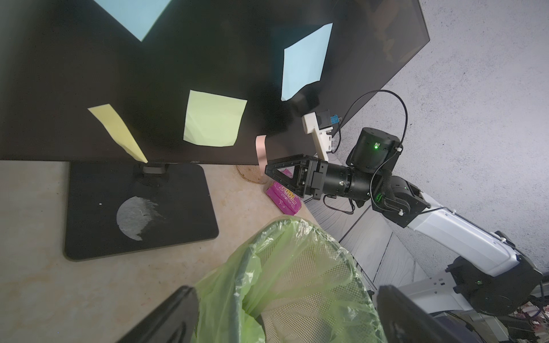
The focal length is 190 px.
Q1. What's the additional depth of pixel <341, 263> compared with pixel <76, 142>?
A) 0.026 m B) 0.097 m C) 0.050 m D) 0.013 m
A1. B

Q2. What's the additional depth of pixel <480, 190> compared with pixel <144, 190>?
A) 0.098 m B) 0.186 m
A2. B

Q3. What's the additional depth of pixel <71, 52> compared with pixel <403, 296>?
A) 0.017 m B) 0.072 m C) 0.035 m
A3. B

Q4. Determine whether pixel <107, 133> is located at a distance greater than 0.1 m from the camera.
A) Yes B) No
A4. A

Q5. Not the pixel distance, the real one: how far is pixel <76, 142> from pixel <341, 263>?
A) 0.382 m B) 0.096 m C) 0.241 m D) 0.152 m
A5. A

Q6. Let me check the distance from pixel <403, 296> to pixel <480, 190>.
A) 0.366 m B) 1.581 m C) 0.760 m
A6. C

